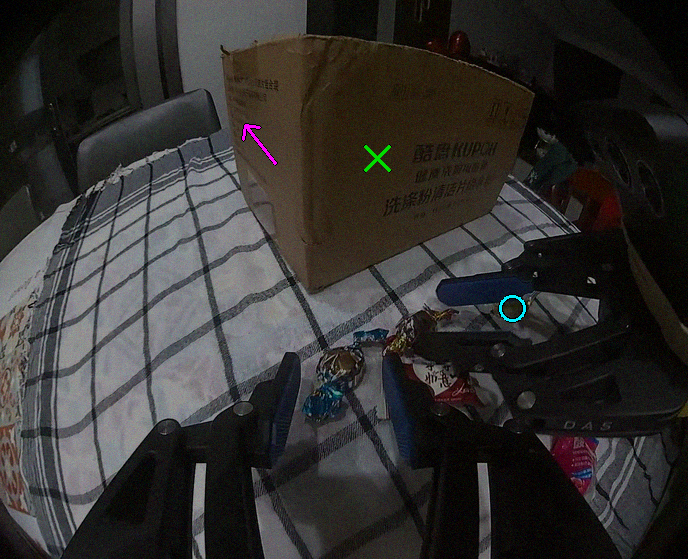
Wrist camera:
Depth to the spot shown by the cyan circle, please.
6.8 in
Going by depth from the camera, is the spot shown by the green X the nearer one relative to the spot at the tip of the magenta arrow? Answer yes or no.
yes
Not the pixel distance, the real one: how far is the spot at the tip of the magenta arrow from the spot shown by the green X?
3.8 in
